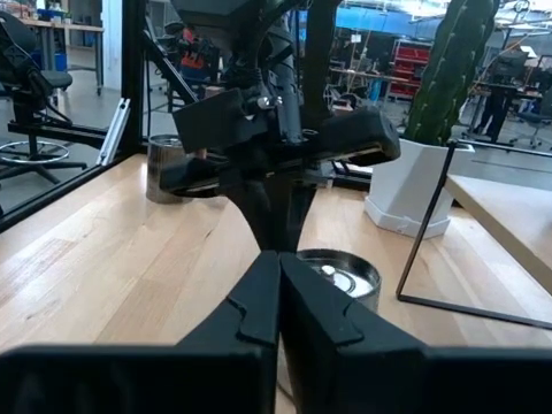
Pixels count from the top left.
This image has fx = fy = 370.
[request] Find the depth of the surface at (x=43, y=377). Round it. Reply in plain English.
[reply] About 3 cm from the camera.
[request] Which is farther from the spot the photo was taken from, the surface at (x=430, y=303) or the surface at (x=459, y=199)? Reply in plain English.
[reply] It's the surface at (x=430, y=303).
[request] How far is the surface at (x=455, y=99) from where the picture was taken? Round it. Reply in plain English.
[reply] Somewhere near 54 cm.
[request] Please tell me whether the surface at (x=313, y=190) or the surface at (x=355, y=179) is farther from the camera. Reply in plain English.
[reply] I'd go with the surface at (x=355, y=179).
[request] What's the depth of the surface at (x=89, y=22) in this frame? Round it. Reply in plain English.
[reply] Roughly 364 cm.
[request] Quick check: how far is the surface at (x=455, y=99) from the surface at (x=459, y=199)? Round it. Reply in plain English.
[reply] About 29 cm, straight-line.
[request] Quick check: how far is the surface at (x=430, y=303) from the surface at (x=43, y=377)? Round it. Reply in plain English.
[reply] About 45 cm apart.
